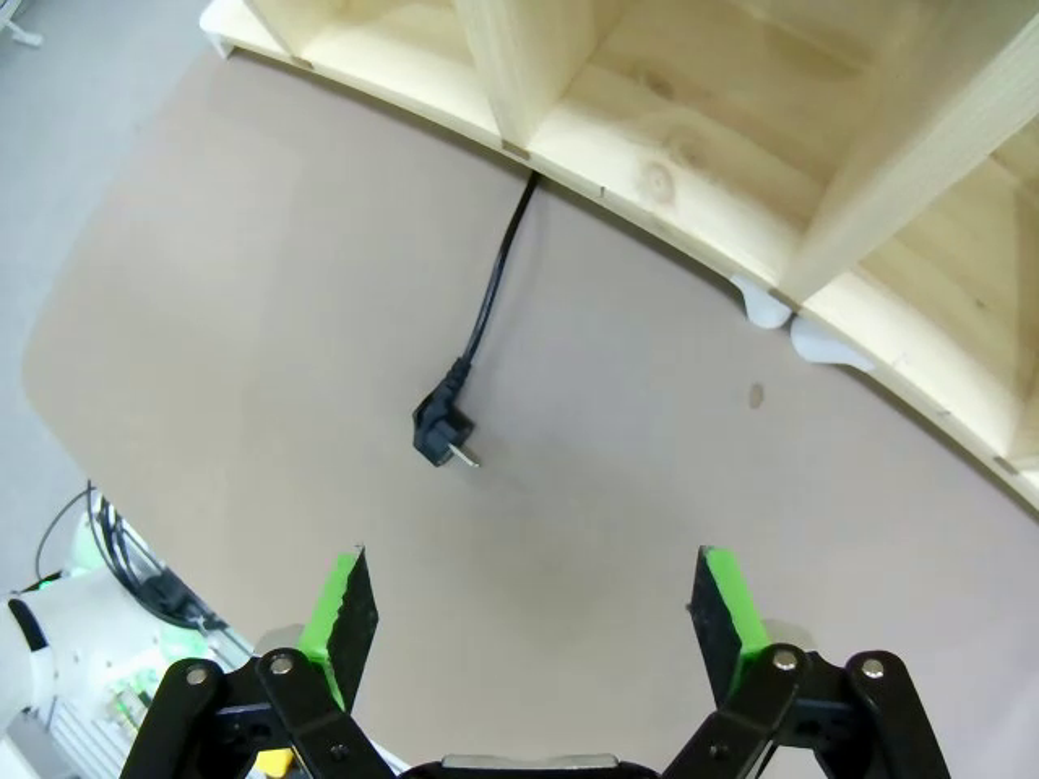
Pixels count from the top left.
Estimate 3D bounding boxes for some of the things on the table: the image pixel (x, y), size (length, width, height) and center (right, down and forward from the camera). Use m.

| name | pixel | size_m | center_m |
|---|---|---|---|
| black power plug | [440, 432] | [0.200, 0.042, 0.033] | [-0.025, -0.049, 0.381] |

